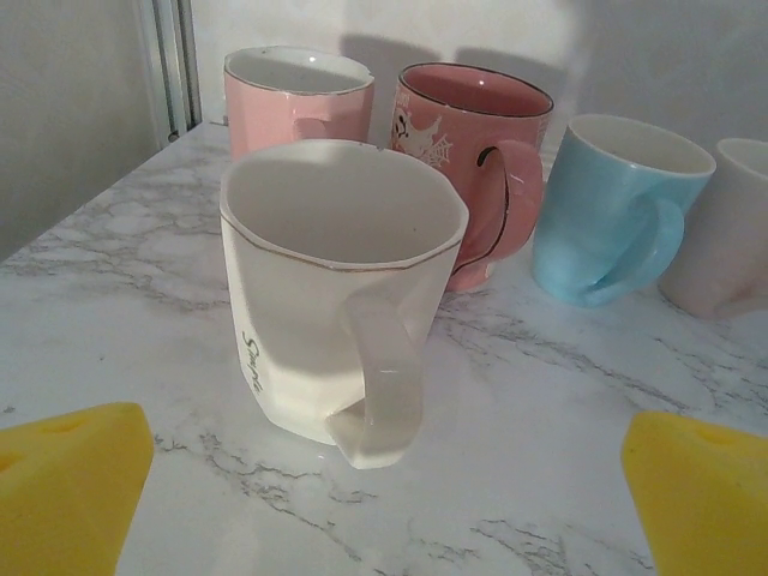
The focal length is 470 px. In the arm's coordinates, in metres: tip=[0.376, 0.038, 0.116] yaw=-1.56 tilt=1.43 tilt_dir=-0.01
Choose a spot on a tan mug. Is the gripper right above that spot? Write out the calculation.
Tan mug: at (715, 279)
Where the gripper would land: below the picture
Offset right in the picture ≈ 0.221 m
Offset up in the picture ≈ 0.186 m
Picture right, in the arm's axes = (cos(yaw), sin(yaw)) = (cos(-1.56), sin(-1.56)) = (0.011, -1.000)
Picture up, in the arm's axes = (-sin(yaw), cos(yaw)) = (1.000, 0.011)
Move = offset right × picture right + offset up × picture up = 0.221 × (0.011, -1.000) + 0.186 × (1.000, 0.011) = (0.188, -0.219) m
New position = tip + move = (0.376, 0.038) + (0.188, -0.219) = (0.564, -0.181) m
Length of the move = √(0.188² + (-0.219)²) = 0.289 m
Lined up (within 0.02 m)? 0.289 ≥ 0.02, so no
